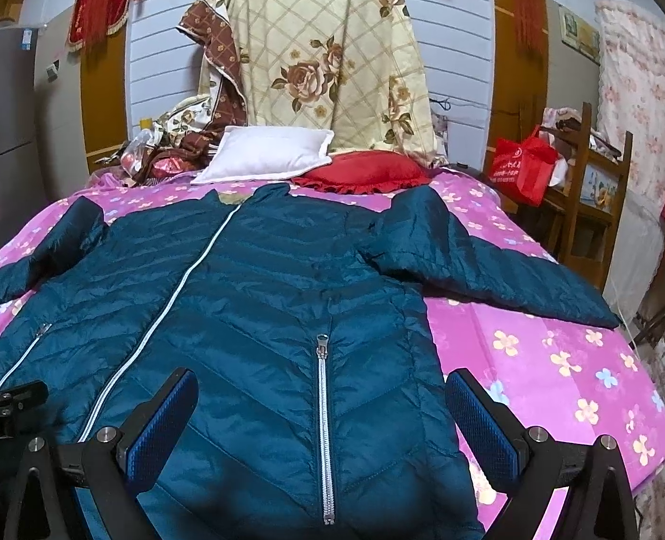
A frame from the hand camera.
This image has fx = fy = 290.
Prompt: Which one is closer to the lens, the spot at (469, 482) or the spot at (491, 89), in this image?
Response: The spot at (469, 482)

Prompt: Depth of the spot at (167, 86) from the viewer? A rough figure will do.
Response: Roughly 1038 mm

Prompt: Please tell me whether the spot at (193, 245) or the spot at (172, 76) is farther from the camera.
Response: The spot at (172, 76)

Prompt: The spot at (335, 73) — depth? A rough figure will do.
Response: Roughly 959 mm

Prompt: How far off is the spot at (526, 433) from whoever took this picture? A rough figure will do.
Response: Roughly 59 mm

